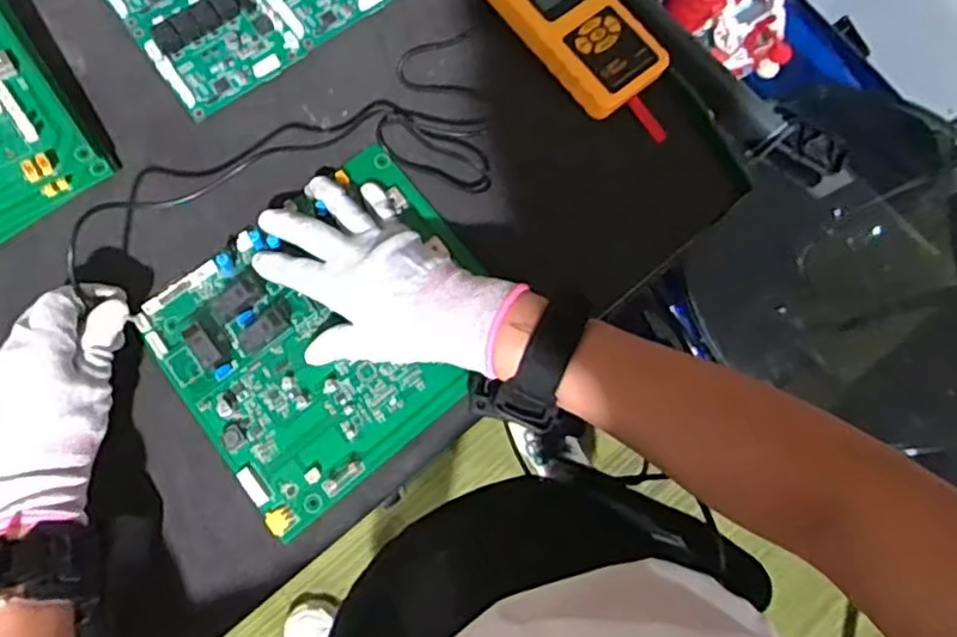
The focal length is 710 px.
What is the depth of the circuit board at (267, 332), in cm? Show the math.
Opposite edges: (206, 437), (465, 247)
Actual size ≈ 20.4 cm
Size in pixels = √((465 − 206)² + (437 − 247)²) = 321 px
Distance = focal length × actual size ÷ size in pixels = 710 × 20.4 ÷ 321 = 45.1 cm
